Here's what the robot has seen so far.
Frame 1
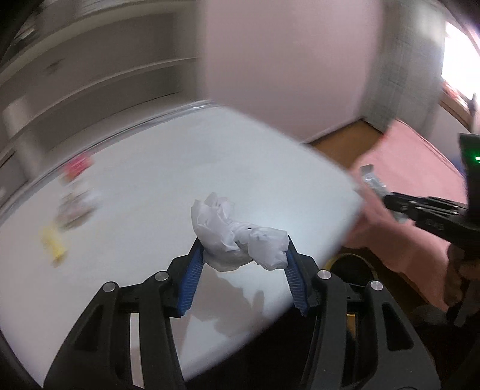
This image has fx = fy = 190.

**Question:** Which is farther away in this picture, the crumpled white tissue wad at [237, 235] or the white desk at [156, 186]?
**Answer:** the white desk

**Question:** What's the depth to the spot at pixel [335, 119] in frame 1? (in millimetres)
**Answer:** 1555 mm

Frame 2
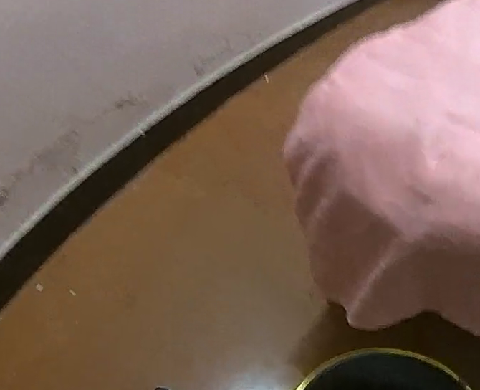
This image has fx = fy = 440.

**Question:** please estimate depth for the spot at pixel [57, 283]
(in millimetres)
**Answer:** 857 mm

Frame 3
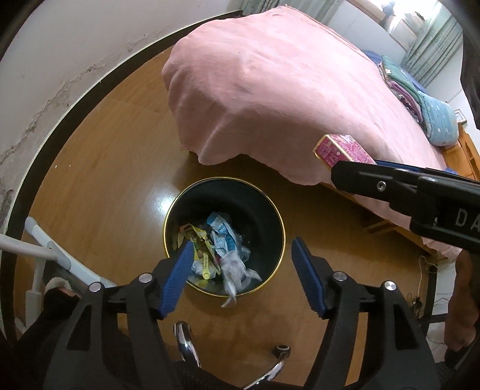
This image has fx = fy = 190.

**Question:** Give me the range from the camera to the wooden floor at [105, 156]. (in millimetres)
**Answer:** 538 mm

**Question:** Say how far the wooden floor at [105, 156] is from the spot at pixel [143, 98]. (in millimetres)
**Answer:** 335 mm

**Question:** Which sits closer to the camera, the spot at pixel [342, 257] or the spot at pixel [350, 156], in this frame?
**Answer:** the spot at pixel [350, 156]

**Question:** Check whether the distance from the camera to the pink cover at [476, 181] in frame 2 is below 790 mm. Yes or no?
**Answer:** yes

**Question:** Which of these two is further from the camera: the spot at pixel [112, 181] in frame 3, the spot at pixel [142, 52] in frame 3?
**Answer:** the spot at pixel [142, 52] in frame 3

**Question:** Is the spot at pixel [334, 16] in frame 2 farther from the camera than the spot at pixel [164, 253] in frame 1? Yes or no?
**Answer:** yes

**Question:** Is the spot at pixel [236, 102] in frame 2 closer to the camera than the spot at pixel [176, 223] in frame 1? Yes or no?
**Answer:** no

